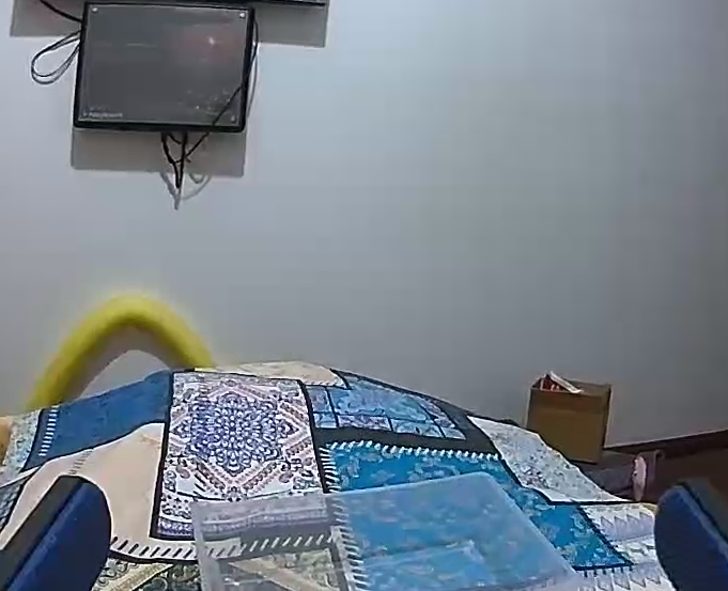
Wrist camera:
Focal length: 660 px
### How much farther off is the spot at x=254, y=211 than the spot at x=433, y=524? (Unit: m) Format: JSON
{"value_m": 0.96}

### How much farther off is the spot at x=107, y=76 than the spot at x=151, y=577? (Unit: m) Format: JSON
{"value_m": 0.80}

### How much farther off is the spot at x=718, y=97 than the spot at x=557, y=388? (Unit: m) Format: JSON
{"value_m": 0.25}

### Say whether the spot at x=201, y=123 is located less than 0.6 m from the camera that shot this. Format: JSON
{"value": false}

